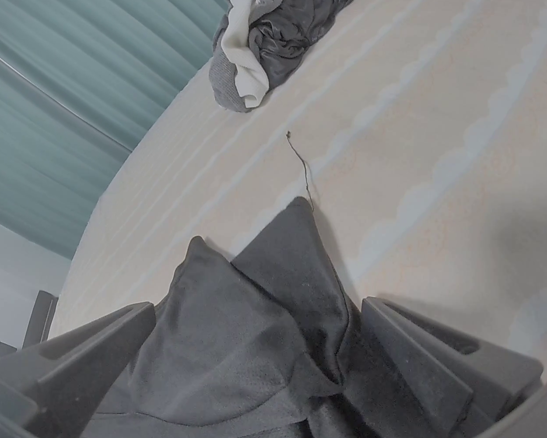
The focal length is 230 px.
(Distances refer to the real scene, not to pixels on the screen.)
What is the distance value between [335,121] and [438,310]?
0.498 ft

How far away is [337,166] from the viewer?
0.155 m

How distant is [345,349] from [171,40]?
165.6 centimetres

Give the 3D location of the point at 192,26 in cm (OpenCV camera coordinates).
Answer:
(-48.9, -118.8, 105.4)

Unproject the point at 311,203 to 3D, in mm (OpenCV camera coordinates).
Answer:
(26, -10, 156)

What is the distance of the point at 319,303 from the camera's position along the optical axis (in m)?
0.114

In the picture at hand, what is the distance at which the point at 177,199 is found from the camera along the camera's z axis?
31.1cm

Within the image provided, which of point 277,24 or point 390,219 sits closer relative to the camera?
point 390,219

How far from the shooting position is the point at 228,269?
0.539 ft

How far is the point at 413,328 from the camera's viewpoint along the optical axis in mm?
69

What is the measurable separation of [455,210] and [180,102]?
93.6 cm

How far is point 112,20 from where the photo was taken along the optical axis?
847mm

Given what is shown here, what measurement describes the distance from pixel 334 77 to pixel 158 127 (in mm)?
905

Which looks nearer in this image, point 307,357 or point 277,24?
point 307,357

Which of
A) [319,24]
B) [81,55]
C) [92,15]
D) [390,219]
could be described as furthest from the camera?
[81,55]

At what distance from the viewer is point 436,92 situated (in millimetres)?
122

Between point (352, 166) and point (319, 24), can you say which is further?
point (319, 24)

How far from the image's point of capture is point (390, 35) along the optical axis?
0.173 meters

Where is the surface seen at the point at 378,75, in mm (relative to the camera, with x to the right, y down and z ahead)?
(93, -120, 164)

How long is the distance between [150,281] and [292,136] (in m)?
0.237

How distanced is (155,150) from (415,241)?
0.719 metres

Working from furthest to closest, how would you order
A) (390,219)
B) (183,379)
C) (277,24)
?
(277,24) → (183,379) → (390,219)

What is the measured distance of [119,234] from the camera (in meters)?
0.461
